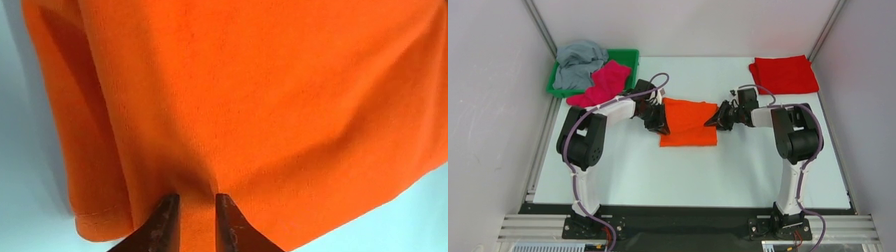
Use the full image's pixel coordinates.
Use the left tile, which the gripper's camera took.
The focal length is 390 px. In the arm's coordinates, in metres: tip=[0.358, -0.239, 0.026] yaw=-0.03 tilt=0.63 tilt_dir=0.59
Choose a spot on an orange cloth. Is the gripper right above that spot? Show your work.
Orange cloth: pixel (277, 54)
Going straight down, the gripper lands at: (182, 189)
Error right in the image: about 0.045 m
Error up in the image: about 0.047 m
Image right, in the arm's axes = (cos(yaw), sin(yaw)) = (cos(-0.03), sin(-0.03)) = (1.000, -0.030)
Image up, in the arm's axes = (-sin(yaw), cos(yaw)) = (0.030, 1.000)
Move = error right * image right + error up * image up = 0.045 * (1.000, -0.030) + 0.047 * (0.030, 1.000) = (0.046, 0.046) m
Goal = tip + move = (0.358, -0.239) + (0.046, 0.046) = (0.404, -0.193) m
Length of the move = sqrt(0.046^2 + 0.046^2) = 0.065 m
Lined up (within 0.02 m)? 0.065 >= 0.02, so no
